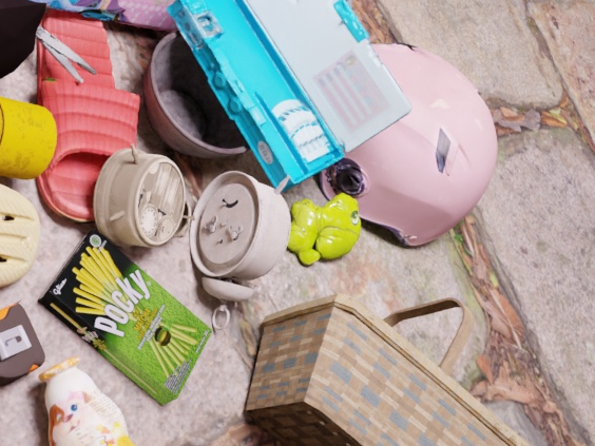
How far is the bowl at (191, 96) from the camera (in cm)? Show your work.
Edge pixels: (159, 40), (230, 157)
Real size across the view ≈ 14.4 cm
Size in the image = √((230 - 159)² + (157 - 40)²) = 137 px
Focal length ≈ 970 px
Depth = focal length × real size / size in the image = 970 × 14.4 / 137 = 102.0 cm
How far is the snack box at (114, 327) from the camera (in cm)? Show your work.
Edge pixels: (64, 264), (190, 372)
Real size across the view ≈ 15.0 cm
Size in the image = √((190 - 64)² + (372 - 264)²) = 166 px
Depth = focal length × real size / size in the image = 970 × 15.0 / 166 = 87.7 cm
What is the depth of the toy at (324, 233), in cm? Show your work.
Edge pixels: (290, 228), (361, 228)
Real size across the view ≈ 7.7 cm
Size in the image = 361 - 290 = 71 px
Depth = focal length × real size / size in the image = 970 × 7.7 / 71 = 105.2 cm
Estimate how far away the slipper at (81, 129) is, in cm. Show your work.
Edge pixels: (88, 18), (85, 222)
Real size across the view ≈ 19.9 cm
Size in the image = √((88 - 85)² + (222 - 18)²) = 204 px
Depth = focal length × real size / size in the image = 970 × 19.9 / 204 = 94.6 cm
